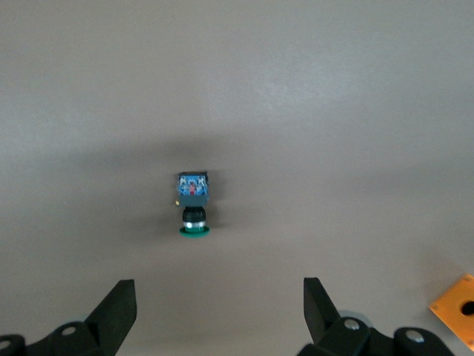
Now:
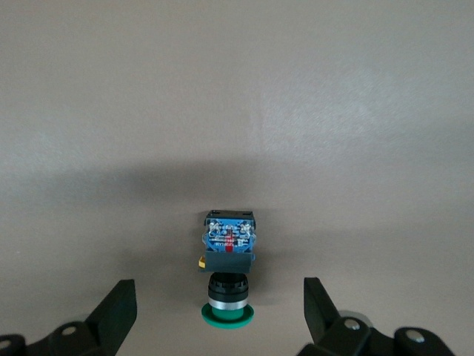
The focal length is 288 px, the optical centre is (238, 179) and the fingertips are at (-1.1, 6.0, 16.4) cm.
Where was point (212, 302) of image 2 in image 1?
[185, 223]
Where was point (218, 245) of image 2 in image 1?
[185, 191]
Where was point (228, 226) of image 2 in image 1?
[191, 180]
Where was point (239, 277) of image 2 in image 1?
[199, 208]
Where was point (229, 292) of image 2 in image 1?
[194, 217]
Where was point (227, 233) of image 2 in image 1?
[190, 184]
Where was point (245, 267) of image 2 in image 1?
[203, 203]
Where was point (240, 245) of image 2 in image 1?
[198, 190]
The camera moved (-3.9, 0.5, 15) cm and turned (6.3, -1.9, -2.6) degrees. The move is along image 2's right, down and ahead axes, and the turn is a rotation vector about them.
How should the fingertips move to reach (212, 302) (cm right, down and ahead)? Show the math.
In image 1: (185, 223)
Lens distortion: small
Without the rotation = (185, 223) rotated by (-6.3, 1.9, 2.6) degrees = (191, 253)
Disparity in y = 253 - 302 = -49 px
Pixels from centre = 253 - 179 = 74 px
Depth = (focal length * move down - pixels from centre * move ahead) / disparity = (288 * 0.5 - 74 * 15) / (-49) = (144 - 1110) / (-49) = -966 / (-49) = 19.7 cm
Right of the camera = (x - centre x) * depth / focal length = (212 - 238) * 19.7 / 288 = -1.8 cm
Down from the camera = (y - centre y) * depth / focal length = (302 - 179) * 19.7 / 288 = 8.4 cm
From the fingertips = (right, down, depth) - fingertips = (-1.8, 8.4, 19.7) - (-1.1, 6.0, 16.4) = (-0.7, 2.4, 3.3) cm
Would closing now pinch that exact spot? no
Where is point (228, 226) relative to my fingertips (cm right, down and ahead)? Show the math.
In image 1: (191, 180)
Lens distortion: small
Without the rotation = (191, 180) rotated by (-6.3, 1.9, 2.6) degrees = (200, 210)
Disparity in x = 200 - 228 = -28 px
Pixels from centre = 200 - 238 = -38 px
Depth = (focal length * move right - pixels from centre * move ahead) / disparity = (288 * (-3.9) - (-38) * 15) / (-28) = (-1123.2 - (-570)) / (-28) = -553.2 / (-28) = 19.8 cm
Right of the camera = (x - centre x) * depth / focal length = (228 - 238) * 19.8 / 288 = -0.7 cm
Down from the camera = (y - centre y) * depth / focal length = (226 - 179) * 19.8 / 288 = 3.2 cm
From the fingertips = (right, down, depth) - fingertips = (-0.7, 3.2, 19.8) - (-1.1, 6.0, 16.4) = (0.4, -2.8, 3.4) cm
Would closing now pinch that exact spot? no
